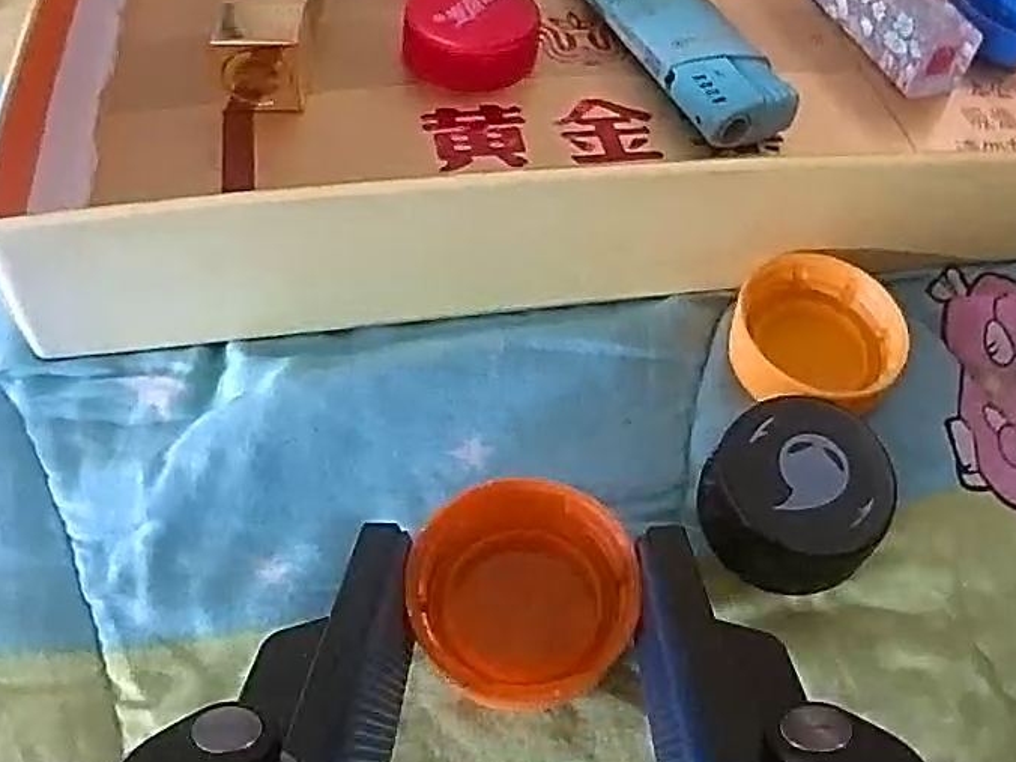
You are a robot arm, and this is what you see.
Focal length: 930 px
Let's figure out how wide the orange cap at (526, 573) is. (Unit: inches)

about 1.2 inches

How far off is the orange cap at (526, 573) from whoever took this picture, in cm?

about 12.0 centimeters

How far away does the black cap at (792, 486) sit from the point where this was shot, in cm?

about 13.1 centimeters

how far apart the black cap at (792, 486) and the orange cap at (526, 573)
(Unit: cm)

about 4.1 centimeters

